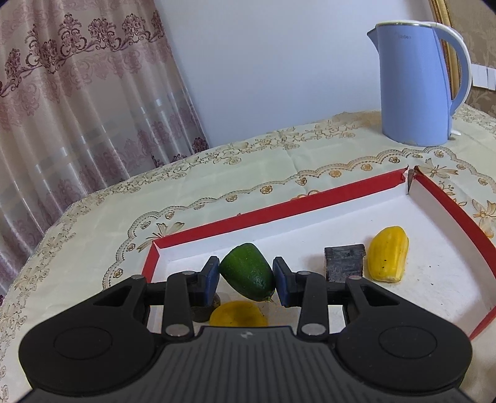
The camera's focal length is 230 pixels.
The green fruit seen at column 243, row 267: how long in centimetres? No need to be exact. About 4 centimetres.
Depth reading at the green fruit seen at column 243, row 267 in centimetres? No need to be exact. About 13 centimetres.
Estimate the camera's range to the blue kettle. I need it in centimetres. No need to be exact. About 30 centimetres.
